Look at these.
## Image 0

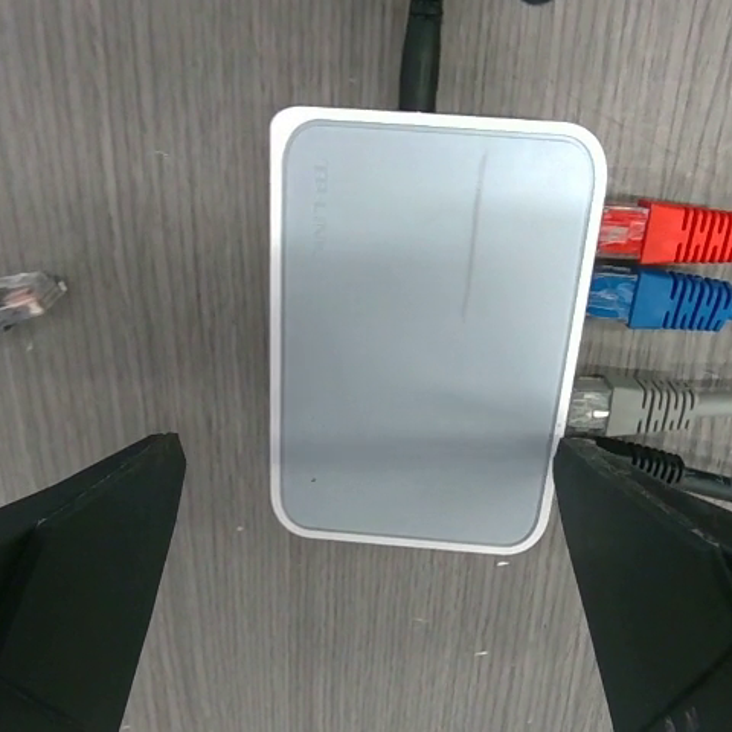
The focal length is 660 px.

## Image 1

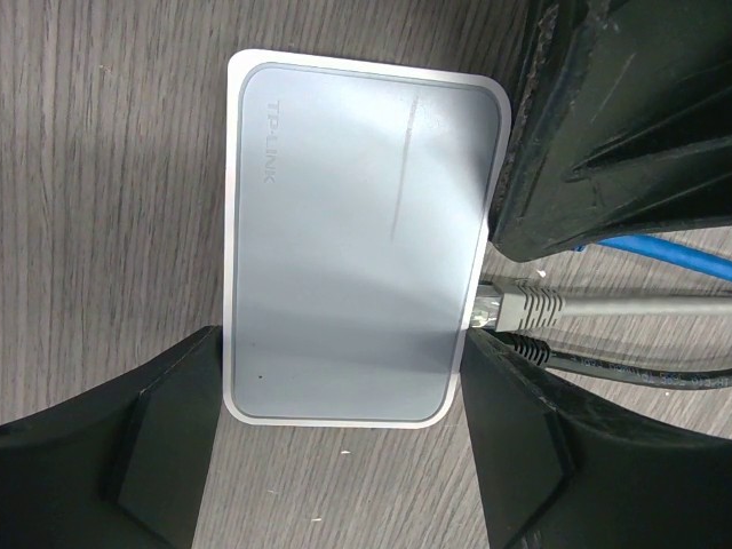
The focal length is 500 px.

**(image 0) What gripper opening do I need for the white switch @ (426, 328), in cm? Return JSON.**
{"answer_cm": 6.8}

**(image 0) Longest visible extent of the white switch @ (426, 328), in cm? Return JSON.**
{"answer_cm": 10.2}

